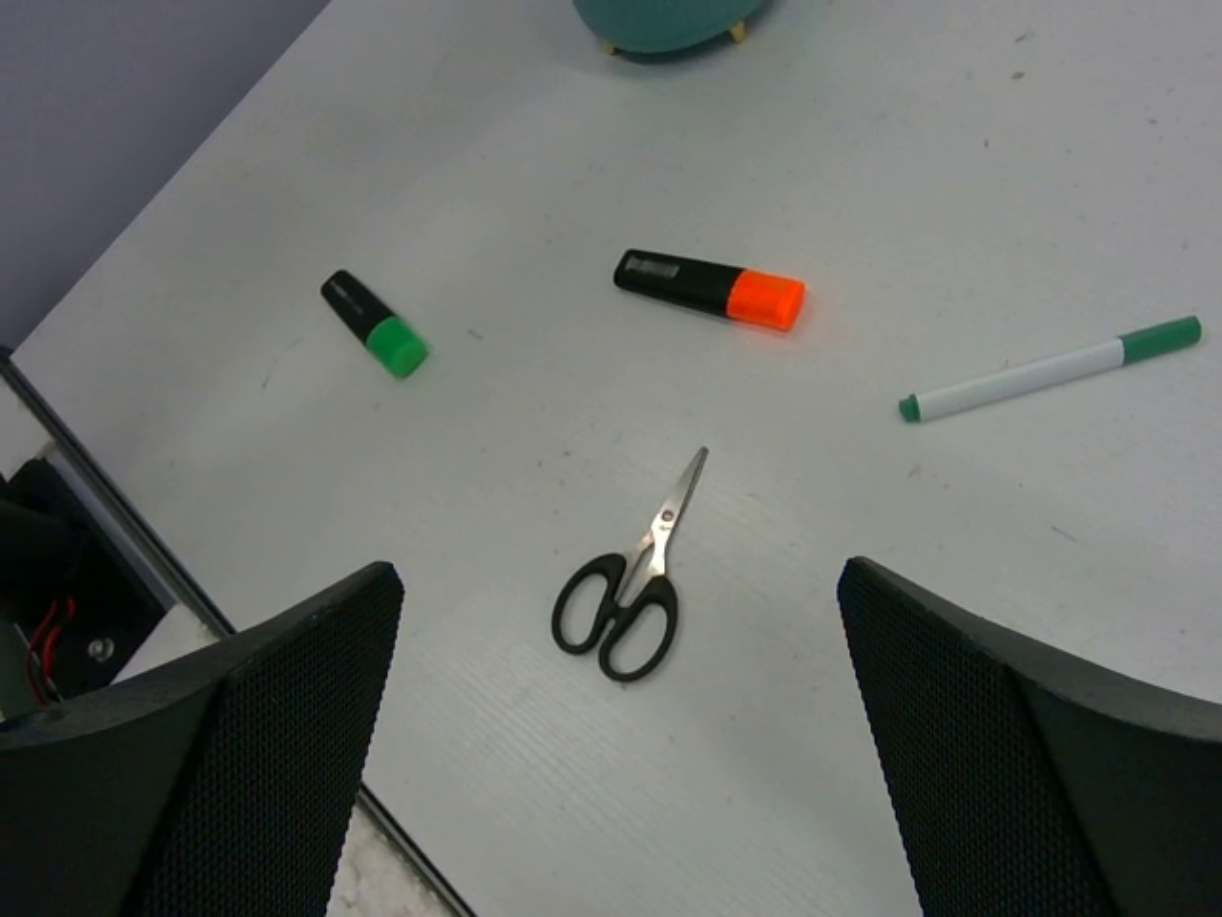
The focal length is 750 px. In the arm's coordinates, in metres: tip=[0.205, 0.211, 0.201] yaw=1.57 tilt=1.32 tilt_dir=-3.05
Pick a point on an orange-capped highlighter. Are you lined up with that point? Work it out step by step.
Orange-capped highlighter: pixel (739, 295)
Where the gripper would land if it went straight down: (777, 693)
Offset right in the image ≈ 0.000 m
Offset up in the image ≈ 0.191 m
Image right, in the arm's axes = (cos(yaw), sin(yaw)) = (cos(1.57), sin(1.57)) = (0.001, 1.000)
Image up, in the arm's axes = (-sin(yaw), cos(yaw)) = (-1.000, 0.001)
Move = offset right × image right + offset up × image up = 0.000 × (0.001, 1.000) + 0.191 × (-1.000, 0.001) = (-0.191, 0.000) m
Goal = tip + move = (0.205, 0.211) + (-0.191, 0.000) = (0.014, 0.211) m
Distance to move = √((-0.191)² + 0.000²) = 0.191 m
Lined up (within 0.02 m)? 0.191 ≥ 0.02, so no
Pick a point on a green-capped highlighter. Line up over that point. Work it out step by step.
Green-capped highlighter: pixel (379, 329)
Where the gripper would land if it went straight down: (777, 693)
Offset right in the image ≈ -0.217 m
Offset up in the image ≈ 0.218 m
Image right, in the arm's axes = (cos(yaw), sin(yaw)) = (cos(1.57), sin(1.57)) = (0.001, 1.000)
Image up, in the arm's axes = (-sin(yaw), cos(yaw)) = (-1.000, 0.001)
Move = offset right × image right + offset up × image up = -0.217 × (0.001, 1.000) + 0.218 × (-1.000, 0.001) = (-0.218, -0.217) m
Goal = tip + move = (0.205, 0.211) + (-0.218, -0.217) = (-0.013, -0.006) m
Distance to move = √((-0.218)² + (-0.217)²) = 0.308 m
Already lined up (within 0.02 m)? 0.308 ≥ 0.02, so no
